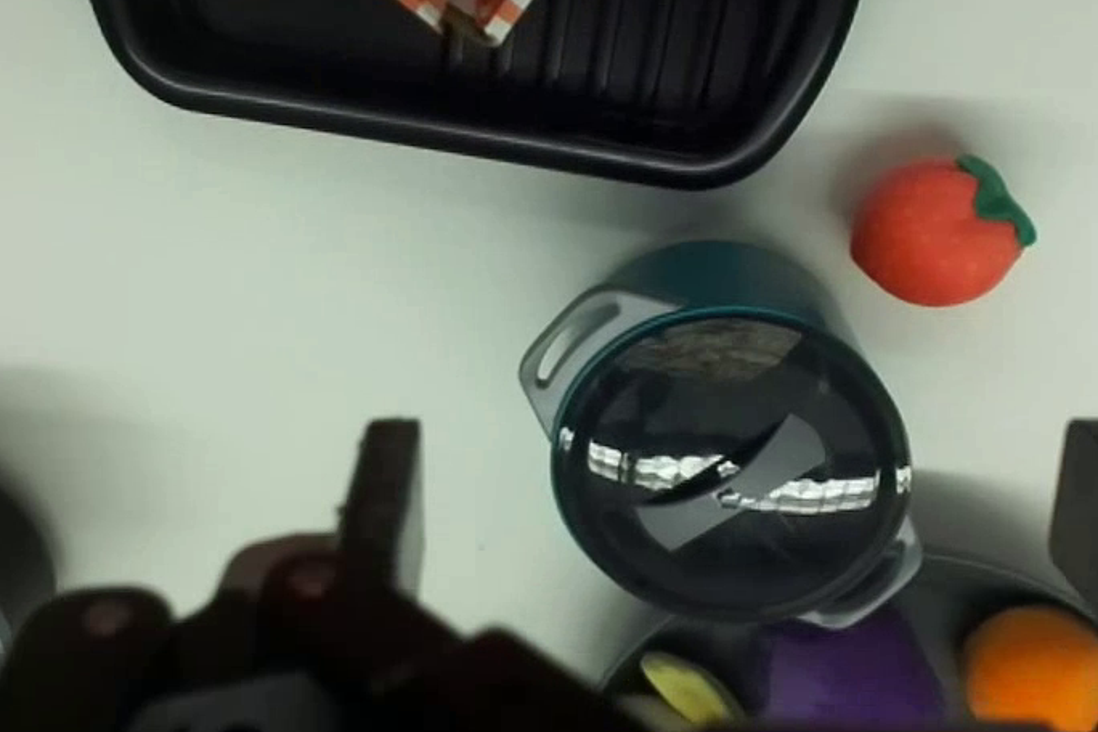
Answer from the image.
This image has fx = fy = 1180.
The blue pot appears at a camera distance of 39 cm.
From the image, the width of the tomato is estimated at 5 cm.
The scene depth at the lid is 39 cm.
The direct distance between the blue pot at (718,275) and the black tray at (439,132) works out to 11 cm.
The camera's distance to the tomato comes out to 39 cm.
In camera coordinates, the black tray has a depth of 41 cm.
